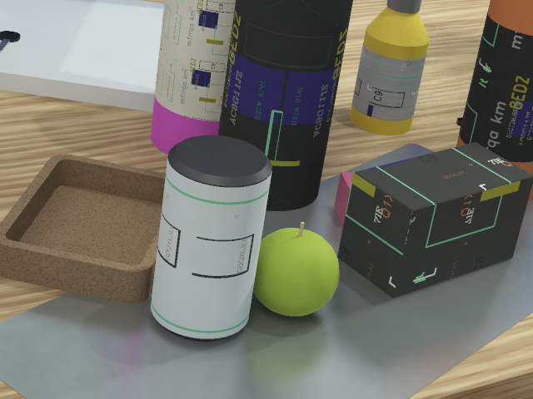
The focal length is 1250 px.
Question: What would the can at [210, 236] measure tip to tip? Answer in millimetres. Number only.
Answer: 133

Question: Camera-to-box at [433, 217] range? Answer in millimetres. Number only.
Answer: 882

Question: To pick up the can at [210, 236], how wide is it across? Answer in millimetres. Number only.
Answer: 64

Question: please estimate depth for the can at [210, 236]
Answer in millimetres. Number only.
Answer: 775

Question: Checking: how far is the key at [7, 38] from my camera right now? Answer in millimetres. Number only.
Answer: 1172

